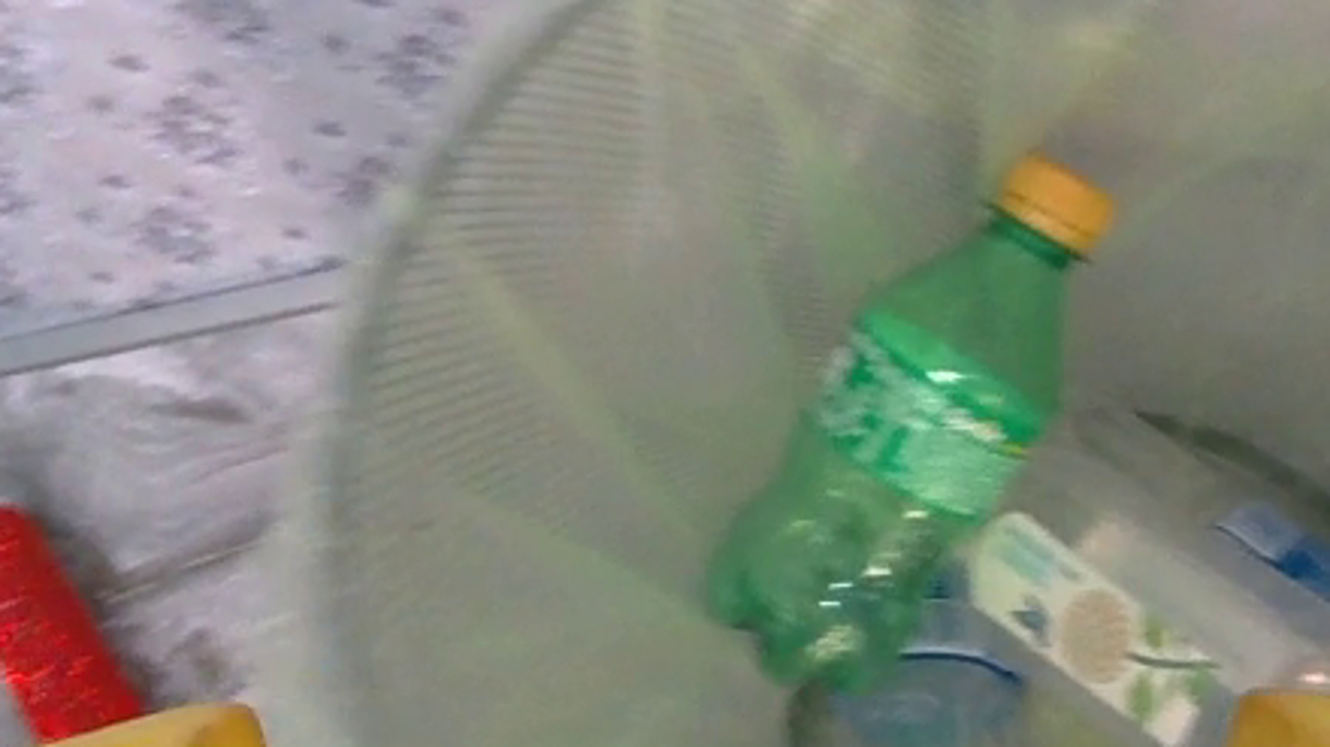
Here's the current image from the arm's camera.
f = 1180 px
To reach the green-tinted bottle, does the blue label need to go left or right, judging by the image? left
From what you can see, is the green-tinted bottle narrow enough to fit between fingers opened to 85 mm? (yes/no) yes
